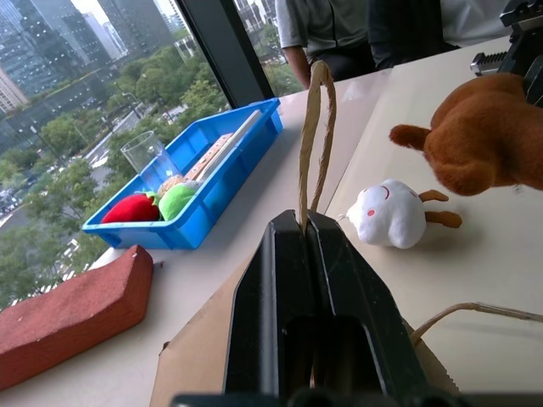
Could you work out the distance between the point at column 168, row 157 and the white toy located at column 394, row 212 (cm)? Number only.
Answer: 42.8
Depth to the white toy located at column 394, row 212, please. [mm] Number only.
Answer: 291
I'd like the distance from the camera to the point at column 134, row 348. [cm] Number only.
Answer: 36.8
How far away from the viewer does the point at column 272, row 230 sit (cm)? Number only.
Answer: 7.8
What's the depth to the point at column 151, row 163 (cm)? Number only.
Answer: 58.2
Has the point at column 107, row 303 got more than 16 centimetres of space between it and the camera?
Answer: Yes
